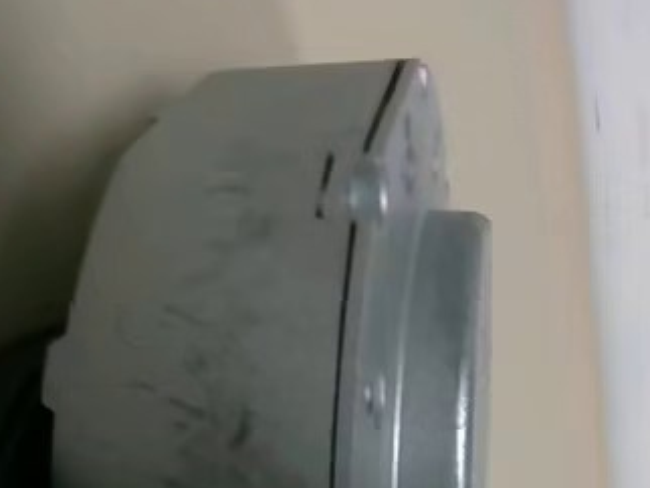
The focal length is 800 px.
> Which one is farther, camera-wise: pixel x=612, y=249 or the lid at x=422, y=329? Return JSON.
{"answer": "pixel x=612, y=249"}
